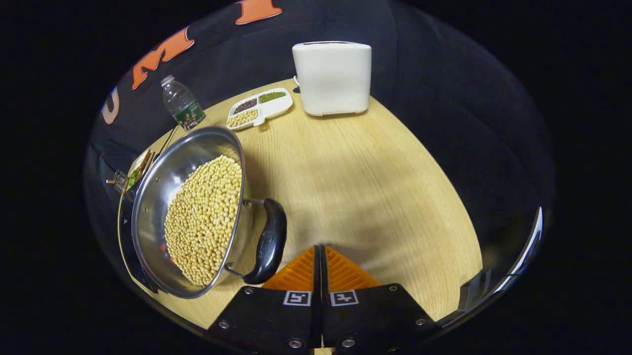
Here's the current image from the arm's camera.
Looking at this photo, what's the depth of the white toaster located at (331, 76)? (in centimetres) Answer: 17.1
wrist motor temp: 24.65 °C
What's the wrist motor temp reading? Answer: 24.65 °C
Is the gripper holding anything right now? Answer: No, the jaws look closed with nothing held between them.
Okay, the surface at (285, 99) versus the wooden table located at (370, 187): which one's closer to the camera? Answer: wooden table located at (370, 187)
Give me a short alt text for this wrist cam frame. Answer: Fisheye view of a tabletop cooking setup
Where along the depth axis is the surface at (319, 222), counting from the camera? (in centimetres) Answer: 16.3
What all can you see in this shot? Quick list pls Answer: A metal pot of soybeans, a plastic bottle, a divided tray of beans, a white toaster-like appliance, a wooden table and the gripper's orange fingers.
